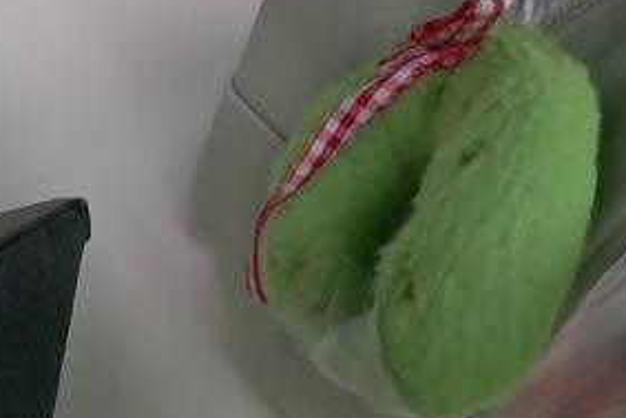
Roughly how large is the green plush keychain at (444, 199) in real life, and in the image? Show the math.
Real span: about 5.2 cm
Edge pixels: (328, 375), (550, 42)
Apparent span = sqrt((550 - 328)^2 + (375 - 42)^2) = 400 px
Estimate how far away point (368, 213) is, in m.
0.116
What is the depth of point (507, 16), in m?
0.111
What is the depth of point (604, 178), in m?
0.114
